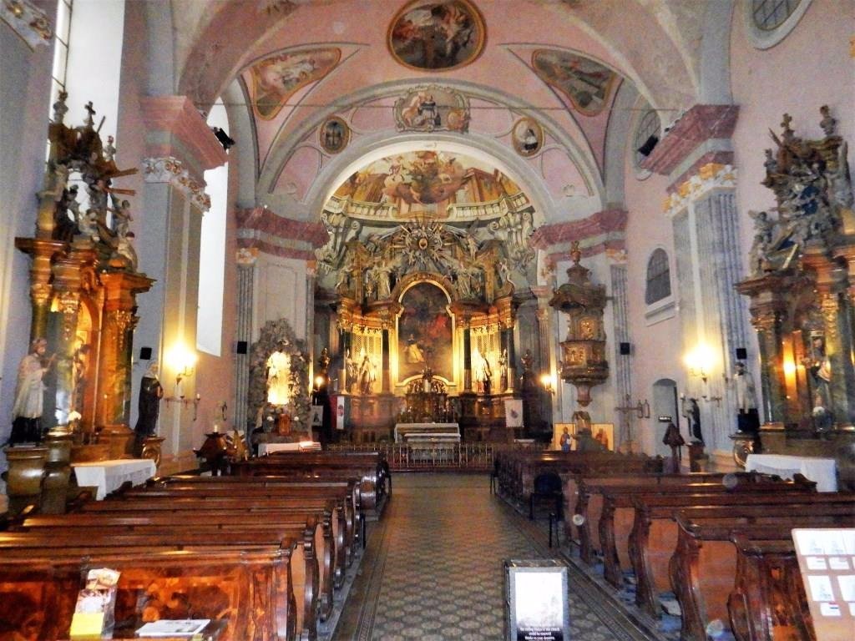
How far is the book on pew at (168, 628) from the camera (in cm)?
263.3
